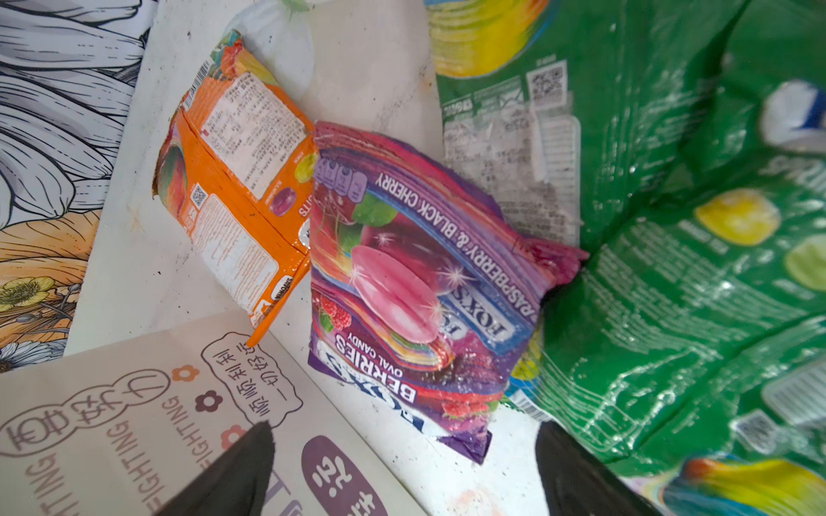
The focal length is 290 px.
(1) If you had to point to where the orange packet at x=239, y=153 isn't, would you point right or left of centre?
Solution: right
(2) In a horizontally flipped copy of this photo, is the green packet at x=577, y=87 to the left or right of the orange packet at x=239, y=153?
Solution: left
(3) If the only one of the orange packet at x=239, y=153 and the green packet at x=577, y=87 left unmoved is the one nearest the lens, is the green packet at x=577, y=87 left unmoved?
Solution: yes
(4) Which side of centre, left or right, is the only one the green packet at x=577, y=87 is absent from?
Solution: left
